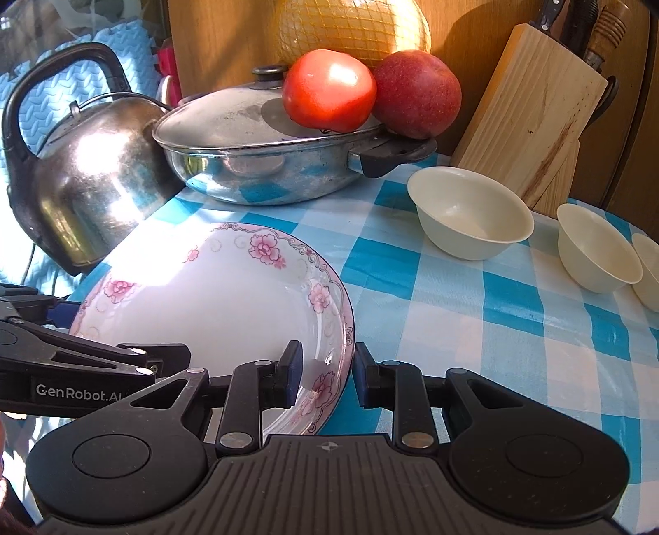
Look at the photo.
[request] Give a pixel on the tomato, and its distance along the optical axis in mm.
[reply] <329, 88>, 178 mm
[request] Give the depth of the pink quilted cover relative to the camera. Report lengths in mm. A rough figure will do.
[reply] I'd need a view that shows the pink quilted cover, and this one doesn't.
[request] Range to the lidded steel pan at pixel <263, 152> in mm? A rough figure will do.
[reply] 213 mm
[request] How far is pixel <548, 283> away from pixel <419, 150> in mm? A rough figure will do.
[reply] 165 mm
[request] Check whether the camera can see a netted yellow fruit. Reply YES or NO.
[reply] YES
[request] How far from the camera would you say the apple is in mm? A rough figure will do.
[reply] 200 mm
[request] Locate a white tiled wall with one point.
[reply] I don't see a white tiled wall.
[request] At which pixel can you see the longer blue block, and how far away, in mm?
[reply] No longer blue block in view, so I can't say.
